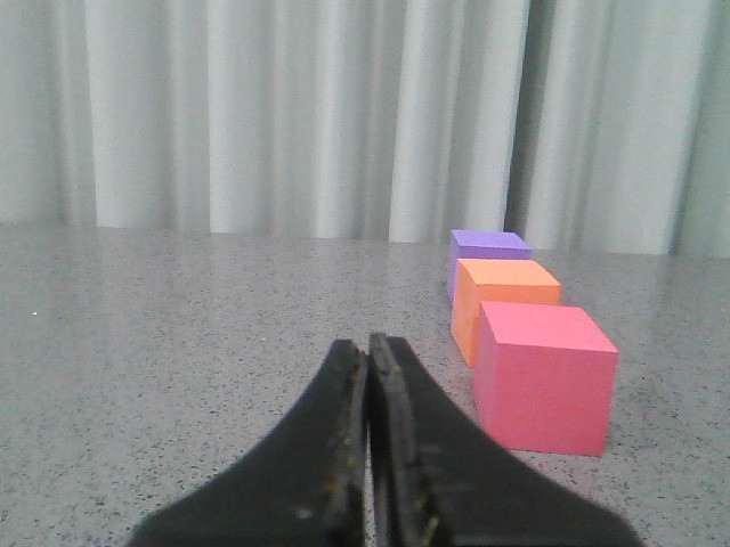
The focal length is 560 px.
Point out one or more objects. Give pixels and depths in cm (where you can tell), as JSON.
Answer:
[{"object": "orange cube", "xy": [501, 301], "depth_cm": 34.2}, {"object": "red-pink cube", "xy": [543, 377], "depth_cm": 28.8}, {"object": "purple cube", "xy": [484, 252]}]

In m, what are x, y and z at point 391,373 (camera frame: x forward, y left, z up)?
(0.102, -0.005, -0.023)

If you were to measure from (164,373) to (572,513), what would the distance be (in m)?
0.341

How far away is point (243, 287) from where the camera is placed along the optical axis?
52.8cm

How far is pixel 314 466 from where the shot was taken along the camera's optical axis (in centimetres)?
7.0

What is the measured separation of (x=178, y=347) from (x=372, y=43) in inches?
17.85

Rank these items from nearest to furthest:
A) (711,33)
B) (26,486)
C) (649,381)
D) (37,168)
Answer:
1. (26,486)
2. (649,381)
3. (711,33)
4. (37,168)

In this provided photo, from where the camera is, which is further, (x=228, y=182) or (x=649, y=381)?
(x=228, y=182)

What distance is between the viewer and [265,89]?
0.701 meters

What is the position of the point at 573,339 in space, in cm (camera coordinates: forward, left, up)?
(29.4, -10.8, -4.8)

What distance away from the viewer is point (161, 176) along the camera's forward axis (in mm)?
730

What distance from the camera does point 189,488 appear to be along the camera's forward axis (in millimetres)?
258

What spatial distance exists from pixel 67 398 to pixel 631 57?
0.680 m

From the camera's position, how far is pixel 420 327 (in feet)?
1.491

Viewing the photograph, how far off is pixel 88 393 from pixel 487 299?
25.6 cm

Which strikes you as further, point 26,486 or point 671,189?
point 671,189

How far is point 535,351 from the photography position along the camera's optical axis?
284 millimetres

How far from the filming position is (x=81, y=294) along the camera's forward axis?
493 mm
